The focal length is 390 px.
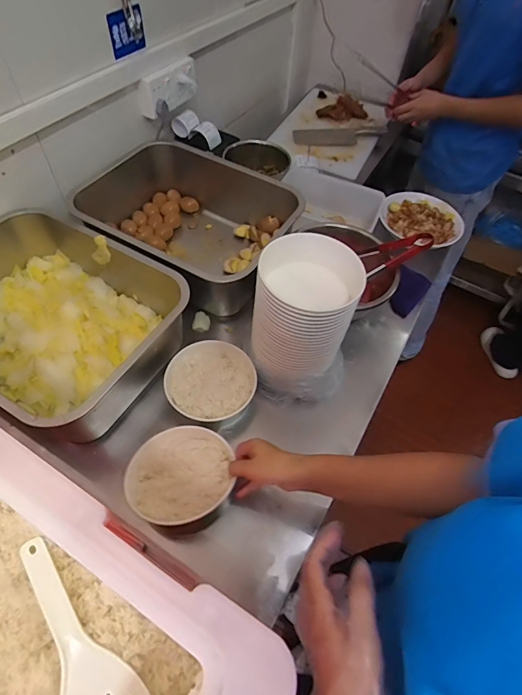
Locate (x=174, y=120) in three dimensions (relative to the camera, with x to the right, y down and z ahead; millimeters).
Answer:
(-232, -613, 1053)

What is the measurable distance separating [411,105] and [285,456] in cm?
106.3

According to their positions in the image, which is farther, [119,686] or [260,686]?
[119,686]

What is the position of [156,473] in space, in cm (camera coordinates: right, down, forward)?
(-16.6, 20.0, 61.7)

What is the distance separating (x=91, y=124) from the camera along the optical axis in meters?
0.891

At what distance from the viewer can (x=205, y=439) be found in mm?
629

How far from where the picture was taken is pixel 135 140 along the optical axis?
3.201ft

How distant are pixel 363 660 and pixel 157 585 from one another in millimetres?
163

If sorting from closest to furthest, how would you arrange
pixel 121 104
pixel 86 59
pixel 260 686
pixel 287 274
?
pixel 260 686 < pixel 287 274 < pixel 86 59 < pixel 121 104

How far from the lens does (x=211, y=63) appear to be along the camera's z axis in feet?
5.423

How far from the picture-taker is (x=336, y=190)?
104.0 cm

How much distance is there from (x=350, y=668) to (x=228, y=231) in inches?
35.49

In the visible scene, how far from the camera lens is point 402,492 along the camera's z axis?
464 mm

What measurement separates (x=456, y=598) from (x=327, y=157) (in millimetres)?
1273

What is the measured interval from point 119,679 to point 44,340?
53.3cm

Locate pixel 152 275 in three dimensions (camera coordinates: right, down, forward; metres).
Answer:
(-0.201, -0.133, 0.725)

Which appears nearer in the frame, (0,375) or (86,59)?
(0,375)

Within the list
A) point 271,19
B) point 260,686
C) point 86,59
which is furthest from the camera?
point 271,19

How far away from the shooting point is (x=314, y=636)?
322 millimetres

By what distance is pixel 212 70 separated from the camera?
167.7 cm

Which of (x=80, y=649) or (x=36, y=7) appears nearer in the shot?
(x=80, y=649)

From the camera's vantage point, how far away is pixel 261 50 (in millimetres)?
1497

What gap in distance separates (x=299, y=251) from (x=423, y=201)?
0.568 metres
